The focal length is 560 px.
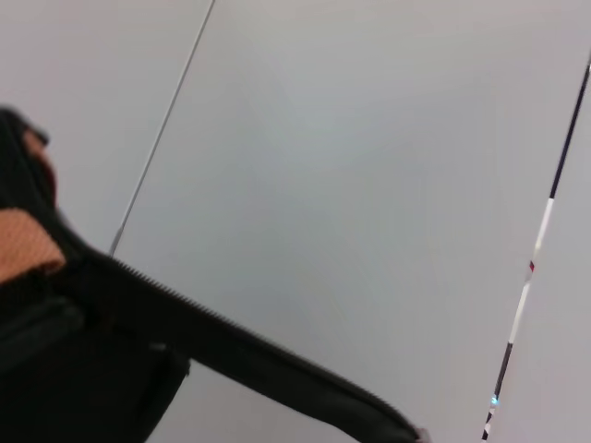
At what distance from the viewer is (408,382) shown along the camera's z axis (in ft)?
1.622

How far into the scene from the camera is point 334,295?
524 millimetres

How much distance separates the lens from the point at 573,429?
0.465 m

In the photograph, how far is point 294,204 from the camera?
55.5 centimetres

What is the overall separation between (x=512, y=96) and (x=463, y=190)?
0.345ft

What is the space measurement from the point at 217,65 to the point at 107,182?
6.95 inches

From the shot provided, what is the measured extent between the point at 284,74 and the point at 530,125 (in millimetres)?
250

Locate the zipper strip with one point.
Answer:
(232,347)

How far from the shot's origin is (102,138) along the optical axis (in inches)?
25.10

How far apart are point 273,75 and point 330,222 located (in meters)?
0.176

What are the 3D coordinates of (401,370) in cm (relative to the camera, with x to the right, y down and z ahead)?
(8.8, 13.1, 49.8)

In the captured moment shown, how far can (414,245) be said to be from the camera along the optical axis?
0.521m

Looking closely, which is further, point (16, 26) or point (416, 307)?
point (16, 26)

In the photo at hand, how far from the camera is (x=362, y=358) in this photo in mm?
506

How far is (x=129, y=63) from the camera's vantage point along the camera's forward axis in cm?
65.1

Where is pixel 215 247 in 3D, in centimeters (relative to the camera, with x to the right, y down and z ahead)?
(-8.7, 2.5, 56.3)

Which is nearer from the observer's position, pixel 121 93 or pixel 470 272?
pixel 470 272
